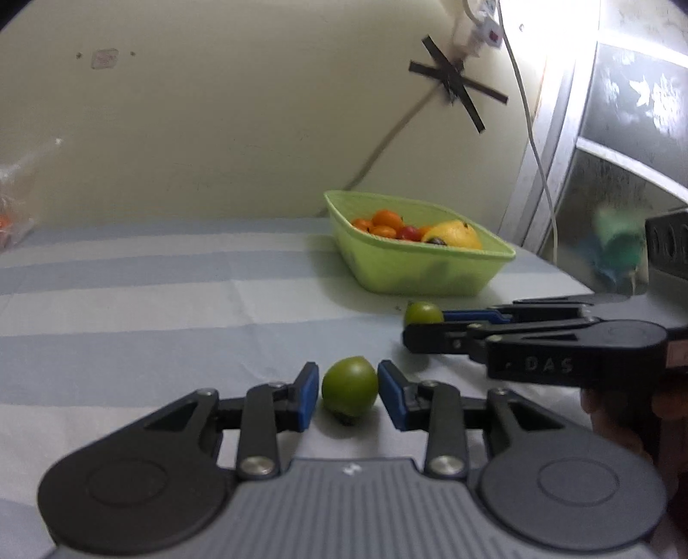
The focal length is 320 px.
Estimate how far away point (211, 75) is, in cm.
29.1
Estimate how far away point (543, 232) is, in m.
0.611
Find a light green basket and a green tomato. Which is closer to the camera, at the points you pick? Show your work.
Light green basket: at (430, 275), depth ~ 26.5 cm
Green tomato: at (351, 389), depth ~ 13.5 cm
Compare the depths: 13.5 < 26.5
Answer: green tomato
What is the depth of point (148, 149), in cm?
30.6
